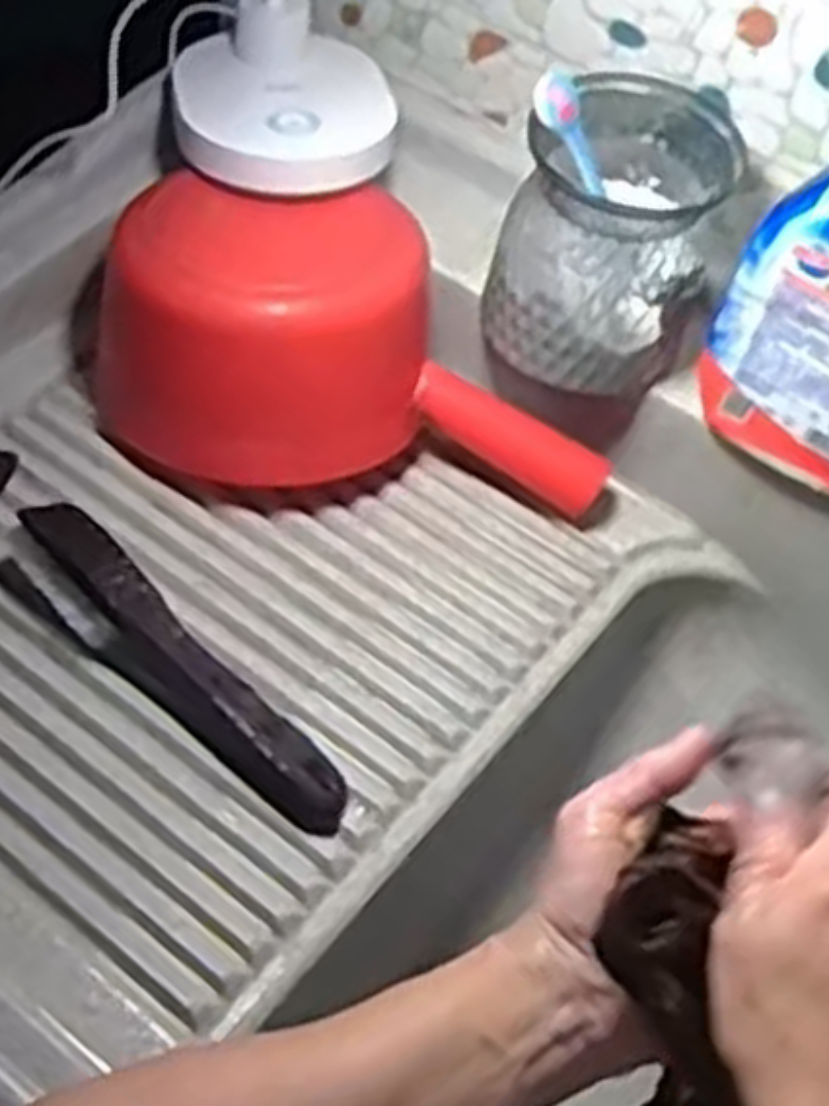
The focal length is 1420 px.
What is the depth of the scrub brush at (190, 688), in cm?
66.1
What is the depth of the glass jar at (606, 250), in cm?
71.9
